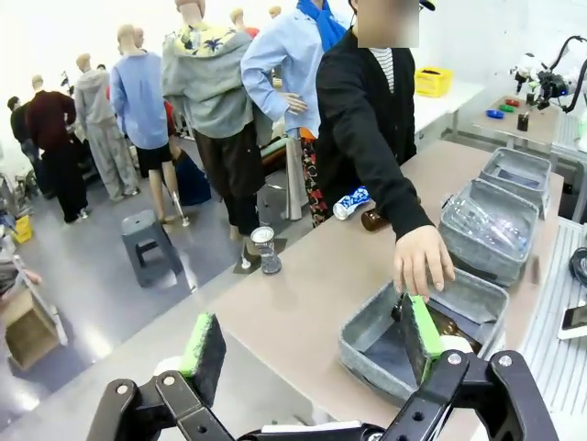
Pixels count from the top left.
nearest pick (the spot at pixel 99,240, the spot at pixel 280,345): spot at pixel 280,345
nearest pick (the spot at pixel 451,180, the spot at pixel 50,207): spot at pixel 451,180
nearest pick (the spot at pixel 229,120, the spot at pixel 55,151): spot at pixel 229,120
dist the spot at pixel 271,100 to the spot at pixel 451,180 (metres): 0.81
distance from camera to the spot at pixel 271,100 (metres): 1.37
